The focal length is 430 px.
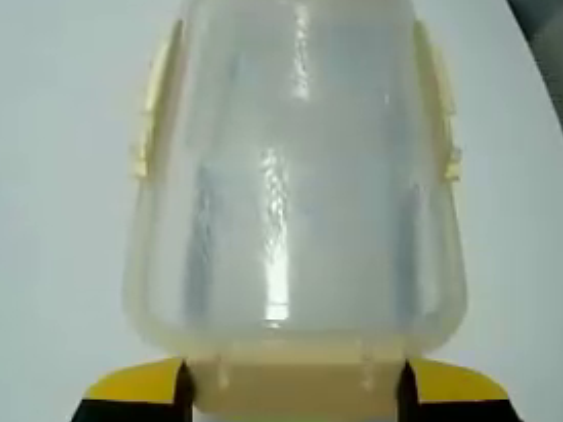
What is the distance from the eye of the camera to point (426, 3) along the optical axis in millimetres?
292

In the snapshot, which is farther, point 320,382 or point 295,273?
point 295,273

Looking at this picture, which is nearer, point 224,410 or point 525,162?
point 224,410

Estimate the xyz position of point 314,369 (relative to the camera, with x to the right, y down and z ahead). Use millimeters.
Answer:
(8, 42, 108)

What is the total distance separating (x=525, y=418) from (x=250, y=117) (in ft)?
0.66

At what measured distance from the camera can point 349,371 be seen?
0.355 ft

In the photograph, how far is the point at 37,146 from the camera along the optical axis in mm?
249

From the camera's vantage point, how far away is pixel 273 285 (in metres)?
0.17

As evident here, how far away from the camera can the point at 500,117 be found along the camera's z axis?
0.24 metres

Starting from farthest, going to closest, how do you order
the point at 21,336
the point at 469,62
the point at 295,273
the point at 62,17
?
the point at 62,17
the point at 469,62
the point at 21,336
the point at 295,273

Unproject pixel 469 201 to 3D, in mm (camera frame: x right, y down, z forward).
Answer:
(102, -3, 221)

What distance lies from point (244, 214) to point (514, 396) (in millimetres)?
156

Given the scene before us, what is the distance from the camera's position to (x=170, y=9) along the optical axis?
296 millimetres

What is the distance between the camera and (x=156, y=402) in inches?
3.55

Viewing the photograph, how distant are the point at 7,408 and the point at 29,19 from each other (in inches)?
12.05

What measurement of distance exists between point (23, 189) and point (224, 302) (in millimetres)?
158

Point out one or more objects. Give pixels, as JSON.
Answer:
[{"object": "clear plastic food container", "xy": [293, 175]}, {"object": "side latches", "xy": [156, 97]}]

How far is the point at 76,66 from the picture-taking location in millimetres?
277
